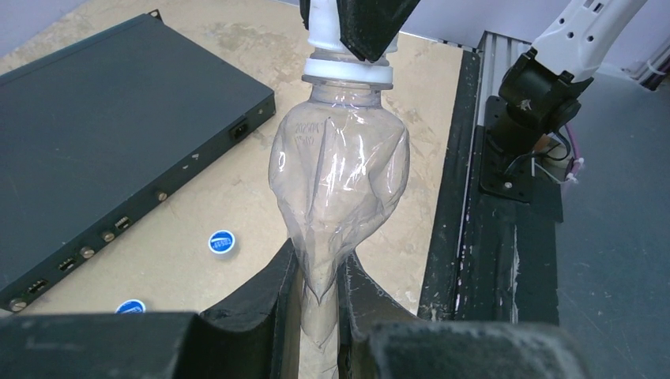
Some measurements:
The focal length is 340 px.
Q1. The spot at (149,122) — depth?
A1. 42.8 cm.

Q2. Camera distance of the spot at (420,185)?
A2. 46.6 cm.

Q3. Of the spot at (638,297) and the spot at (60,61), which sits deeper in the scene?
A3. The spot at (60,61).

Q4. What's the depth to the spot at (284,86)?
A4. 55.1 cm.

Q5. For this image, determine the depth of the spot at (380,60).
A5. 11.1 cm.

